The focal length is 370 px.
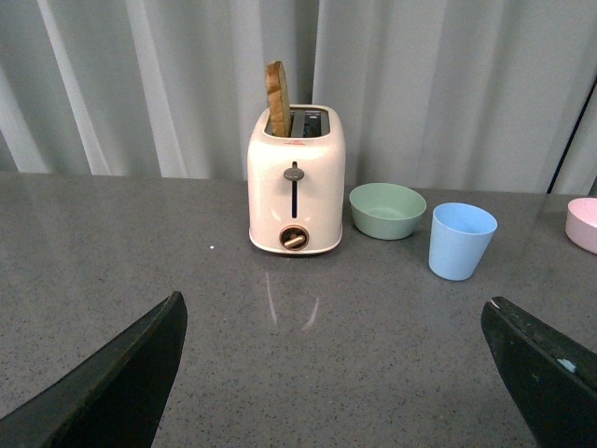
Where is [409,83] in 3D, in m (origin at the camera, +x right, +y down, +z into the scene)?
(0.189, -0.248, 0.631)

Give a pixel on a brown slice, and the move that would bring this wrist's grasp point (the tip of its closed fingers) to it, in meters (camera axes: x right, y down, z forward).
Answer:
(277, 98), offset (-0.036, -0.194, 0.388)

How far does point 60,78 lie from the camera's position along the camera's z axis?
0.678m

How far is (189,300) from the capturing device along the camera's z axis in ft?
1.499

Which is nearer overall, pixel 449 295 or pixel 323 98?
pixel 449 295

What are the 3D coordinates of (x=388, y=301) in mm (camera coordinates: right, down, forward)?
(112, 89, 461)

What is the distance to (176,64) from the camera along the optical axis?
2.069ft

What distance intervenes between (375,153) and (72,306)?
555 millimetres

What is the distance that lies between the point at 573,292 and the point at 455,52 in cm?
40.6

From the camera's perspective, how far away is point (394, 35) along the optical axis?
0.596m

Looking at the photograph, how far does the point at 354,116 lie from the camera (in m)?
0.682

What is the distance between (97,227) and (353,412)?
491mm

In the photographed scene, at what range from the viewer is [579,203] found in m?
0.611

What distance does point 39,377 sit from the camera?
0.361 m

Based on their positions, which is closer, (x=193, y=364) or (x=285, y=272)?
(x=193, y=364)

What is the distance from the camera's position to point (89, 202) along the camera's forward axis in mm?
679

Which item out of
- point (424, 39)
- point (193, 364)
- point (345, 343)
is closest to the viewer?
point (193, 364)
